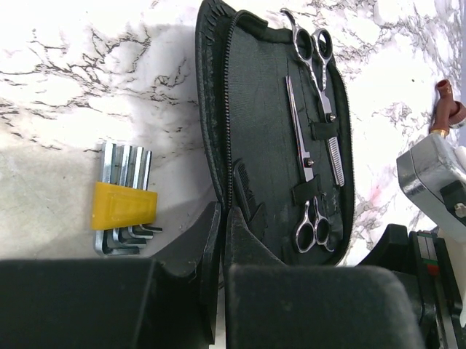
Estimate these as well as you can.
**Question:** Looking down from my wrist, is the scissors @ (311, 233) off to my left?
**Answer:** no

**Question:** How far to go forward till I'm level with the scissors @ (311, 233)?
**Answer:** about 0.040 m

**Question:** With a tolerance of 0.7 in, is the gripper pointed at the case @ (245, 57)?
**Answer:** no

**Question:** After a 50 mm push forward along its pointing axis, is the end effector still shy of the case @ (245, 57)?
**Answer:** yes

